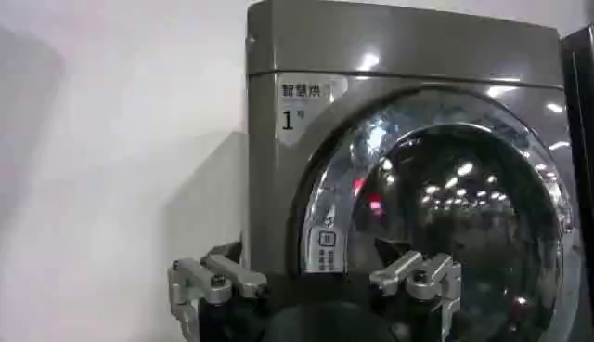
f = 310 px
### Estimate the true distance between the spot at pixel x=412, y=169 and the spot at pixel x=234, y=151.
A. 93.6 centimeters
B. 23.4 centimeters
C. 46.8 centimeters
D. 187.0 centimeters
A. 93.6 centimeters

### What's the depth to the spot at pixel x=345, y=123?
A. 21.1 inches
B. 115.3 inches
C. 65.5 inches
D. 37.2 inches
A. 21.1 inches

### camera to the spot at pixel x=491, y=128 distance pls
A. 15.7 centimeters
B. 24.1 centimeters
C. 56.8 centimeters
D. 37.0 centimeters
C. 56.8 centimeters

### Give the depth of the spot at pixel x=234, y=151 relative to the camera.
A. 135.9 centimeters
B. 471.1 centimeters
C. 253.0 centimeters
A. 135.9 centimeters

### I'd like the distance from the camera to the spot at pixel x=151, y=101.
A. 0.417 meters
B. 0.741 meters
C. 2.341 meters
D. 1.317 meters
D. 1.317 meters

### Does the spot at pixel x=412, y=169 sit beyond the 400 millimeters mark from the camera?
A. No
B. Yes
B. Yes

